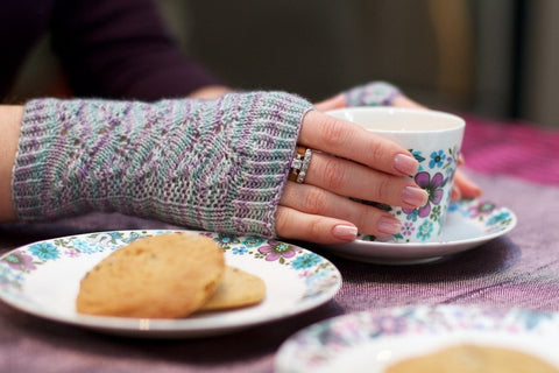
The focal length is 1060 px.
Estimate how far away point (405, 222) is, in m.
0.660
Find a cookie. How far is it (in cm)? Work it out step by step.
Pixel: (154, 278)
Edge pixels: (77, 297), (224, 260)
Apparent size = √((224 - 77)² + (297 - 260)²) = 152 px
True size ≈ 7.6 cm
Depth = focal length · true size / apparent size = 1060 · 7.6 / 152 = 53.0 cm
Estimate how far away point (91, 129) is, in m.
0.667
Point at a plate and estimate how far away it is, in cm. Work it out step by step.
Pixel: (453, 237)
Edge pixels: (320, 246), (514, 216)
Apparent size = √((514 - 320)² + (246 - 216)²) = 196 px
True size ≈ 12.8 cm
Depth = focal length · true size / apparent size = 1060 · 12.8 / 196 = 69.2 cm
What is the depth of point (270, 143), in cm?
63.3
